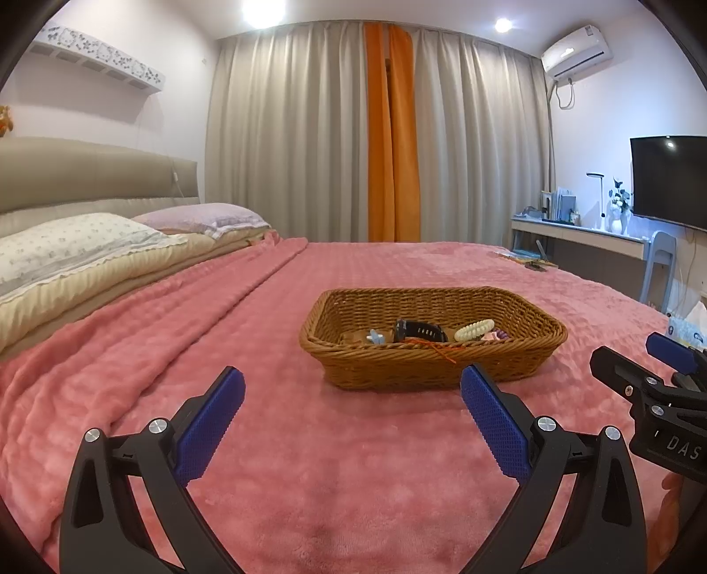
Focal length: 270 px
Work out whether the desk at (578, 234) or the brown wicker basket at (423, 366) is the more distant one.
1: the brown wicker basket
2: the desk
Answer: 2
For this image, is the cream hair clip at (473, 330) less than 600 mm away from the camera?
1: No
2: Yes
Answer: 2
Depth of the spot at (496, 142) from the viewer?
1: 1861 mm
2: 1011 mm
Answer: 1
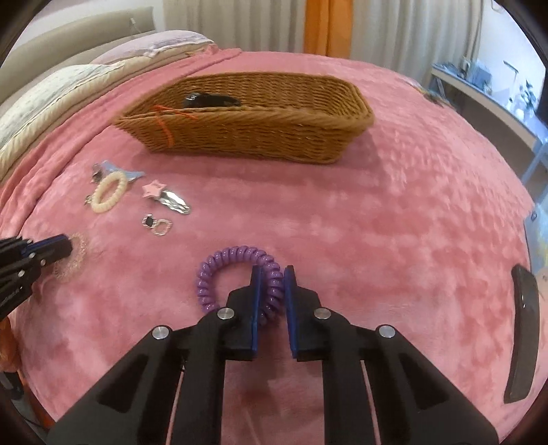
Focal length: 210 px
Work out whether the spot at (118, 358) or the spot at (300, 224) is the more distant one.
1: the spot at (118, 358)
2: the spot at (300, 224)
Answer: 2
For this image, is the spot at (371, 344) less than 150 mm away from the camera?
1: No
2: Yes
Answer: 2
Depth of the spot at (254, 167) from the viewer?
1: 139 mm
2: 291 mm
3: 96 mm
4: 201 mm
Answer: 4
